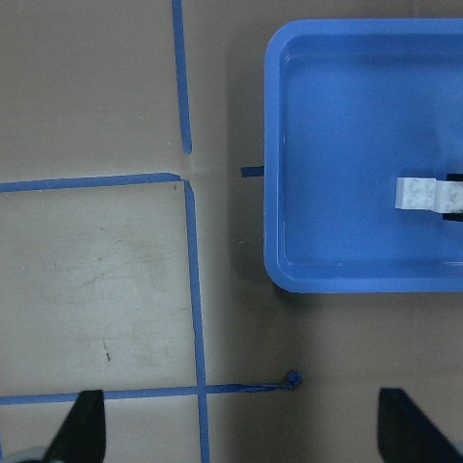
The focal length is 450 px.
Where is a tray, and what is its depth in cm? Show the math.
Position in the image: (374, 101)
Endpoints: (389, 20), (389, 291)
Apparent size = 291 - 20 = 271 px
Real size ≈ 26.2 cm
Depth = focal length · real size / apparent size = 450 · 26.2 / 271 = 43.5 cm
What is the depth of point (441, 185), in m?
0.447
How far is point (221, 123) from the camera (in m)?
0.465
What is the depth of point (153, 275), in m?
0.487
